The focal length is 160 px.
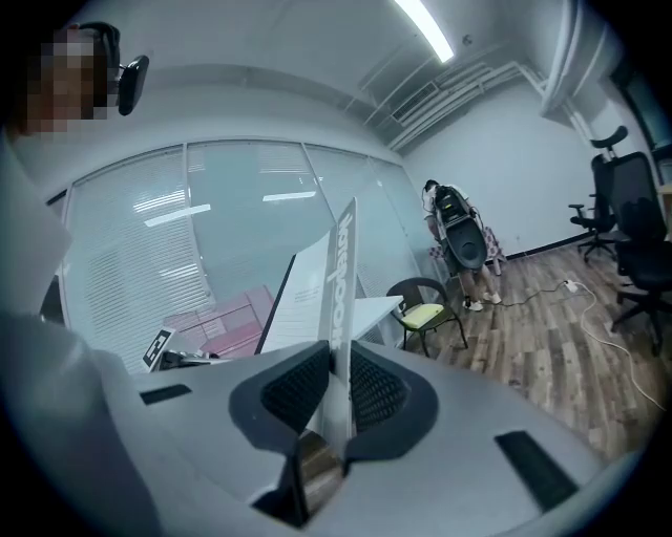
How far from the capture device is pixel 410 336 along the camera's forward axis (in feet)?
5.18

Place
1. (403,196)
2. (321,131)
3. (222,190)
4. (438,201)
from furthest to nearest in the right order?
(403,196) > (321,131) > (438,201) > (222,190)

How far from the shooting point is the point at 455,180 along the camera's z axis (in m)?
2.18

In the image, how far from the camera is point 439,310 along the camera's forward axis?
1123mm

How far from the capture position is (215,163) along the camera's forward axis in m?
0.93

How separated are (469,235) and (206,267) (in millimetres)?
2069

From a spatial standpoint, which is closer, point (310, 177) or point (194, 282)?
point (194, 282)

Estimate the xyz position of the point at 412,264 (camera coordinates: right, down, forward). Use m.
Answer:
(1.001, 0.005, 1.958)

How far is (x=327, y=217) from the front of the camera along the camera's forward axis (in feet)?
4.51

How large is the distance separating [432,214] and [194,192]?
2.04 metres

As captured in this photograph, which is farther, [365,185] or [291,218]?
[365,185]

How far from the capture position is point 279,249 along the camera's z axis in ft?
3.56

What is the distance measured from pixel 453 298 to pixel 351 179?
6.724 ft

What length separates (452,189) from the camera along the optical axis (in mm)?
1213

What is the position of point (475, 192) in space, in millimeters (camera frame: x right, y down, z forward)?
(2321, -1203, 1992)

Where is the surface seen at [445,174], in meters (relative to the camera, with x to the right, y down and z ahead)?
(1.958, -1.605, 2.262)

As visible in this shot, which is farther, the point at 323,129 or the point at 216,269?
the point at 323,129

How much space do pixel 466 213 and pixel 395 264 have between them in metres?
0.91

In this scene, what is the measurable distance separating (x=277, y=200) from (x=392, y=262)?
4.346 feet

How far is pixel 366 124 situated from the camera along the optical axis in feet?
7.72

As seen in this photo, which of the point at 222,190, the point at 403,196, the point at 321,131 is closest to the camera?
the point at 222,190

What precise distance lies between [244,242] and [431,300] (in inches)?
87.55

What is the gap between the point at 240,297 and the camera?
0.64m
